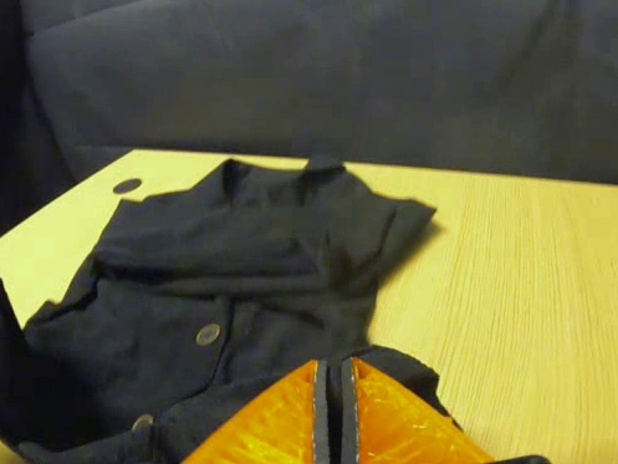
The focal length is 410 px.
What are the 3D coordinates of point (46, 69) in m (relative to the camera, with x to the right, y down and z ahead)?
(-0.651, -0.452, 0.785)

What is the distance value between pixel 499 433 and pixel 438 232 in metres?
0.248

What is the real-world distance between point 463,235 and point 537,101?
0.265m

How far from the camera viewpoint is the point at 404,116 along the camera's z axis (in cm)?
56.3

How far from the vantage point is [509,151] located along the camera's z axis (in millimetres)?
530

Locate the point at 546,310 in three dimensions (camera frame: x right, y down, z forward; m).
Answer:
(0.197, 0.074, 0.296)

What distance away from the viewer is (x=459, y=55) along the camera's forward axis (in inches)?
18.74

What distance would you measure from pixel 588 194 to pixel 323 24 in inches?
17.58

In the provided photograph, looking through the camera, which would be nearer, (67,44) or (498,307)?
(498,307)

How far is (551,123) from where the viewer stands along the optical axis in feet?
1.577

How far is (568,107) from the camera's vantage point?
0.455 meters

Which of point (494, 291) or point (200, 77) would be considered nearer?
point (494, 291)

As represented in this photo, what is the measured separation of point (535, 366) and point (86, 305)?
1.343 ft

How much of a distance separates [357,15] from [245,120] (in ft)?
0.893

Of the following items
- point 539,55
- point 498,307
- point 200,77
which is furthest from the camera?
point 200,77

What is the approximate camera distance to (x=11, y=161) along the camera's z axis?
2.748ft

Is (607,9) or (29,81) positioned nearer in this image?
(607,9)

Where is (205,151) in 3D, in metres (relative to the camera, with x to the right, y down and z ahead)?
(-0.192, -0.171, 0.735)

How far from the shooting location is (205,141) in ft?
2.364

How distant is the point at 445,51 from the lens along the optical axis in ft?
1.574

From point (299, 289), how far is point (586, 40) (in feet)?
1.643

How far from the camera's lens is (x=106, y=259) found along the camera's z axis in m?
0.395

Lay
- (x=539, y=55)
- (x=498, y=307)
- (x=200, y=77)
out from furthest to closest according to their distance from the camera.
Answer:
(x=200, y=77)
(x=539, y=55)
(x=498, y=307)
